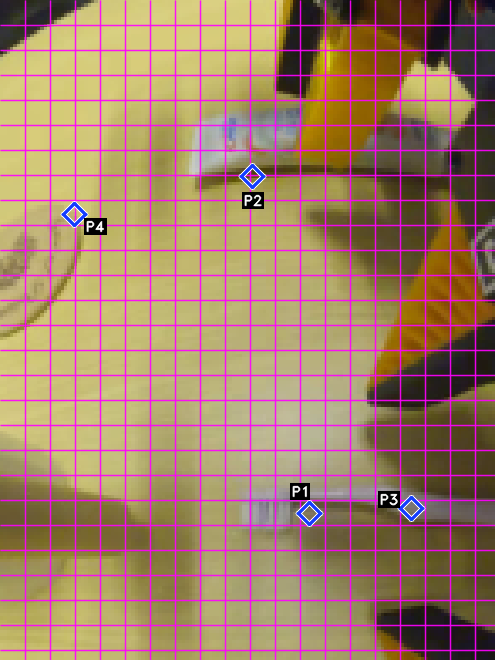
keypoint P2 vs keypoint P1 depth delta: 8.8 centimeters
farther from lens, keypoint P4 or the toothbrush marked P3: keypoint P4
